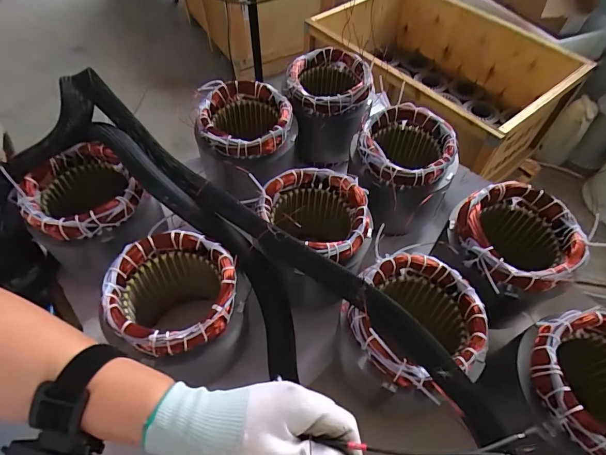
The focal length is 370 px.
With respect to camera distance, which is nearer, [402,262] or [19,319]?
[19,319]

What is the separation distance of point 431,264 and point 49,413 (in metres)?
0.36

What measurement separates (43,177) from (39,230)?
81mm

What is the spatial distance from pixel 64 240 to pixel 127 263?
0.10 m

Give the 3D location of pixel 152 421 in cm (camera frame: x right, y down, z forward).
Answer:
(-10.3, 13.3, 25.7)

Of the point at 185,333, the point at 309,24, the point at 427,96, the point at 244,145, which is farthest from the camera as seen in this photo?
the point at 309,24

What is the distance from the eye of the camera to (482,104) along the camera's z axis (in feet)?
4.79

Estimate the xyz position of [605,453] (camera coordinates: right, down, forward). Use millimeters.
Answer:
(258, 193, 320)

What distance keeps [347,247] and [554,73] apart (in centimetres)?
129.6

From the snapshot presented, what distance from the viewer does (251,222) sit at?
44.8cm

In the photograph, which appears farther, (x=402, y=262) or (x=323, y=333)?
(x=323, y=333)

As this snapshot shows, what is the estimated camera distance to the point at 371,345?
363 mm

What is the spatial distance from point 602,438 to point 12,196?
753mm

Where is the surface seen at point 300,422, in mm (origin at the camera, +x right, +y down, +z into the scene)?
(-2, 139, 266)

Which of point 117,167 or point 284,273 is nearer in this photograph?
point 284,273

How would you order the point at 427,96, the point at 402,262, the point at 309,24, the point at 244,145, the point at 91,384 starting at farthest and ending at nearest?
1. the point at 309,24
2. the point at 427,96
3. the point at 244,145
4. the point at 402,262
5. the point at 91,384

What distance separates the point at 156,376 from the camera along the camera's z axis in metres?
0.29

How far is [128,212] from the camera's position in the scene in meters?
0.47

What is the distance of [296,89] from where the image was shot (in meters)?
0.58

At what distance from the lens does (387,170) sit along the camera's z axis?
50.1 cm

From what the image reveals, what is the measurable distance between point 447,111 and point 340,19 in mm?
552

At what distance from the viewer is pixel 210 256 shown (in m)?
0.44

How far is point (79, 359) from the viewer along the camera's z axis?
0.28m
